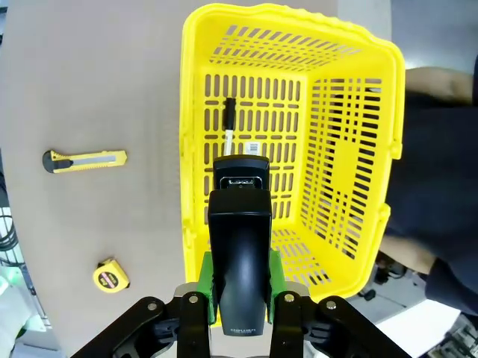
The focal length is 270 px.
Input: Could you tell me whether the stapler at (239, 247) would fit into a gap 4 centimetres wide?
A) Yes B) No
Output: A
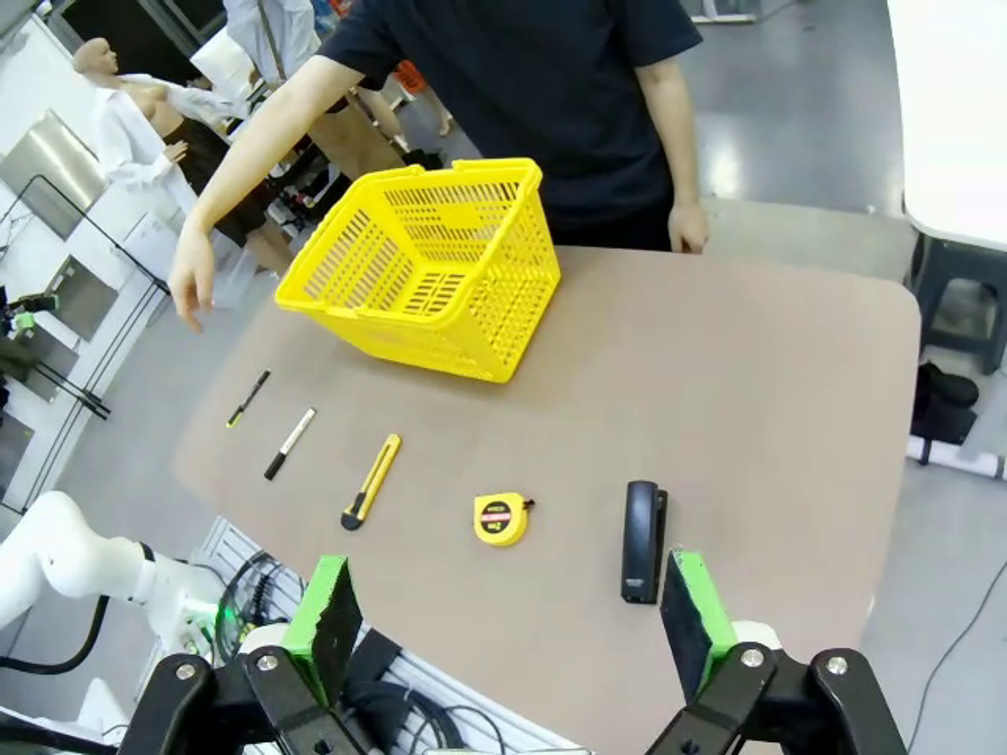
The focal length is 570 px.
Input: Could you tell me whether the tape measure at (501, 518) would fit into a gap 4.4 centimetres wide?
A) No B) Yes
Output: A
